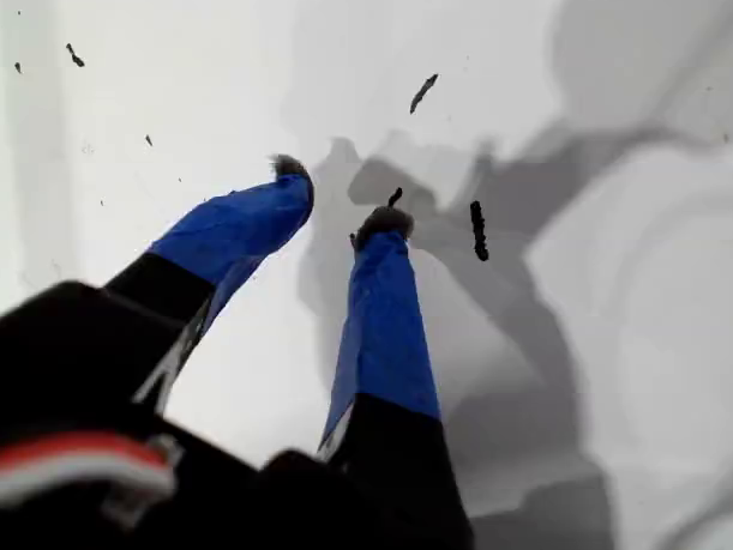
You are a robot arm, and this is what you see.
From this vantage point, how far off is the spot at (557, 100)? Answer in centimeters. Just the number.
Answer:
15.8
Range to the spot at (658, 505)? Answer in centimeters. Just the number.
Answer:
17.3
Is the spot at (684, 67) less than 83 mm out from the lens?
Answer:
No.
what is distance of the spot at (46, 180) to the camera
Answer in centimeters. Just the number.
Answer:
26.2
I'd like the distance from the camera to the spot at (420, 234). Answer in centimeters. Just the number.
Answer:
18.6
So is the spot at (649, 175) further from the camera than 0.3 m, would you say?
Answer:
No.
